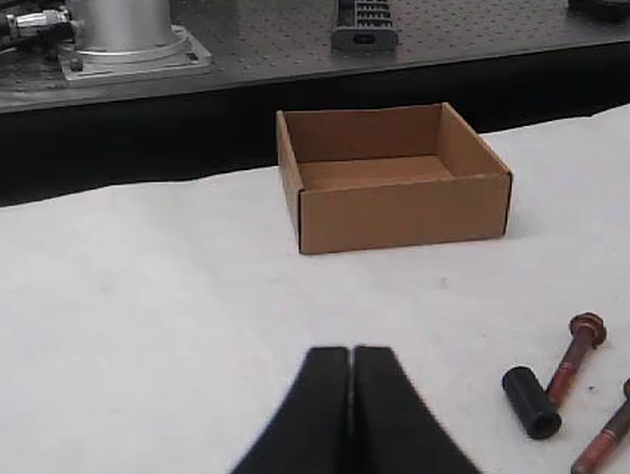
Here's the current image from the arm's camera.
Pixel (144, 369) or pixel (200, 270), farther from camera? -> Pixel (200, 270)
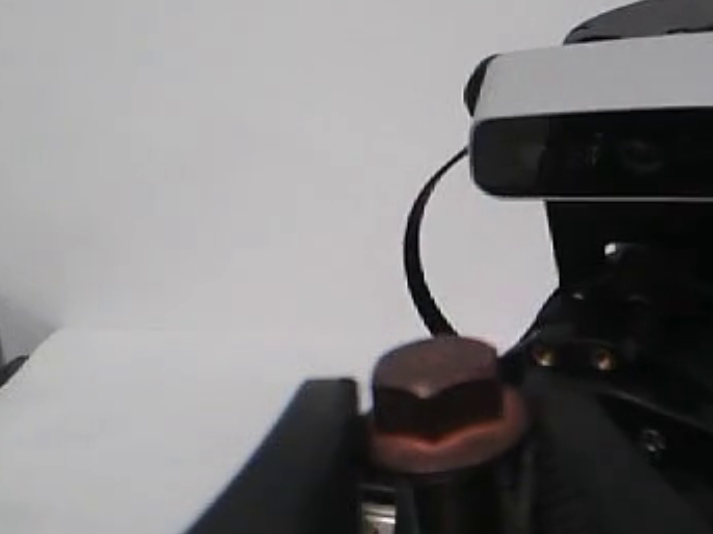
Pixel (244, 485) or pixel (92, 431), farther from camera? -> Pixel (92, 431)
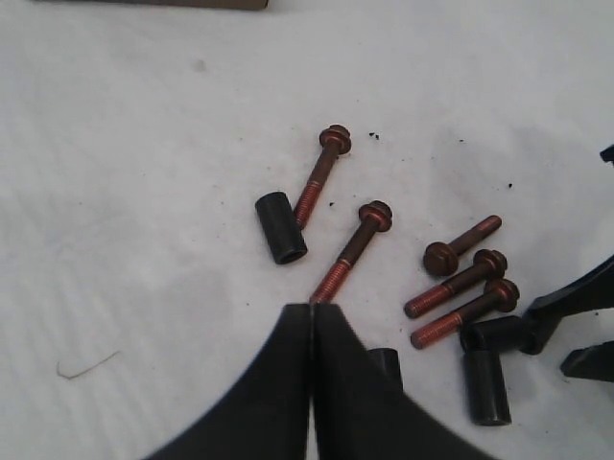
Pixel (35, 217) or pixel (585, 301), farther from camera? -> Pixel (585, 301)
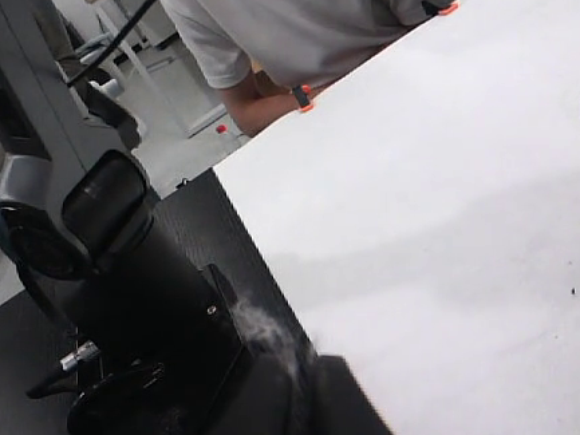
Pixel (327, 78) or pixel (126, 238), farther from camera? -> Pixel (327, 78)
